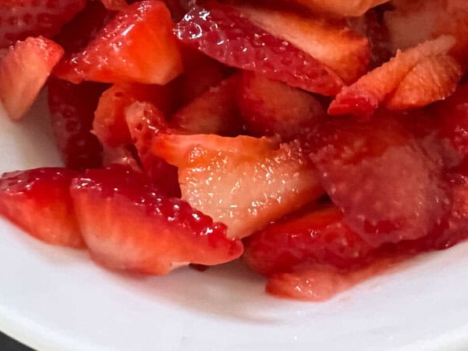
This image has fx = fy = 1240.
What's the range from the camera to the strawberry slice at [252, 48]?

Depth: 8.3 inches.

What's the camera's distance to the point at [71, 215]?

Roughly 7.9 inches.

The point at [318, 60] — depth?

Its depth is about 8.4 inches.

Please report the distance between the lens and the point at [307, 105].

About 8.5 inches.

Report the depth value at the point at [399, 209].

Looks like 7.7 inches.

